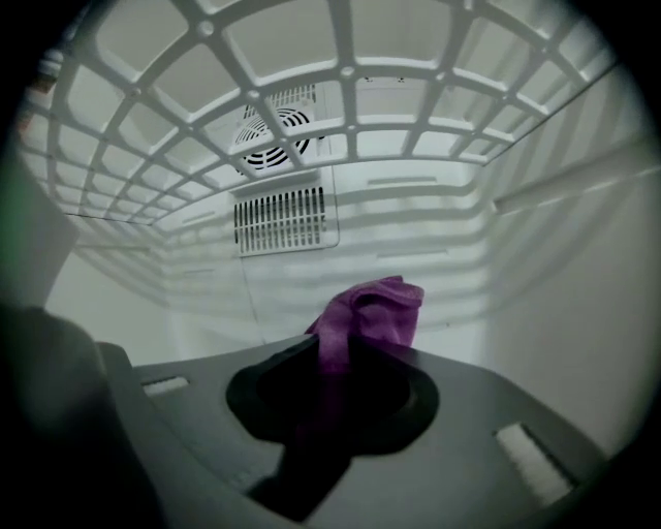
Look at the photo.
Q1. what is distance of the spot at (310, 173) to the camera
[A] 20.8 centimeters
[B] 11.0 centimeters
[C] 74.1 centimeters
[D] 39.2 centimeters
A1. B

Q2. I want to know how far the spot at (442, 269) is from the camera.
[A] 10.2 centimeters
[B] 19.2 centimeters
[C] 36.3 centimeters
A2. A

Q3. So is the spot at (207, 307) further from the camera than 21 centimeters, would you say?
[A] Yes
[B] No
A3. B

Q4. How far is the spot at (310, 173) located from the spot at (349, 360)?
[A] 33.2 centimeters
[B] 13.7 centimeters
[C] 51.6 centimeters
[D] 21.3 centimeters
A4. B

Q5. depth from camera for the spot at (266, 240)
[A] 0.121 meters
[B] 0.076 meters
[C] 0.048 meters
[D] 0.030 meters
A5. A

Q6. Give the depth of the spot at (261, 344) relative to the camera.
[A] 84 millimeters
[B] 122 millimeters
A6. B

